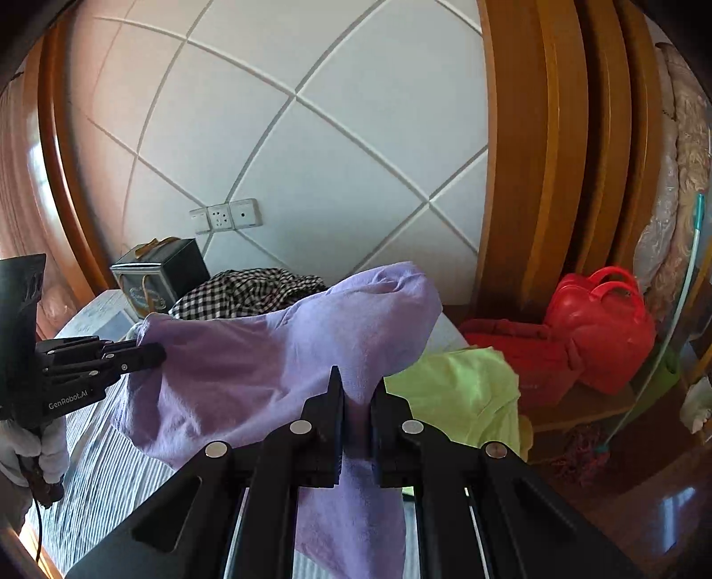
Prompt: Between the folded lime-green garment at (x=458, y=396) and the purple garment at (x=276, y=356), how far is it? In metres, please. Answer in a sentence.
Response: The distance of the purple garment at (x=276, y=356) from the folded lime-green garment at (x=458, y=396) is about 0.227 metres.

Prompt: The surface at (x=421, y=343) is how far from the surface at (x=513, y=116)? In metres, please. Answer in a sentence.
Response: In the real scene, the surface at (x=513, y=116) and the surface at (x=421, y=343) are separated by 0.532 metres, point to point.

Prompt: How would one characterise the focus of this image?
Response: The image is reasonably sharp, with the main objects clearly discernible.

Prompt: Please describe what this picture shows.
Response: Black grippers hold up a purple cloth item above a bed with a pale striped cover, with other fabric items, a dark box and red bags nearby.

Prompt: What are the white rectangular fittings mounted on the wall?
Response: Electrical sockets

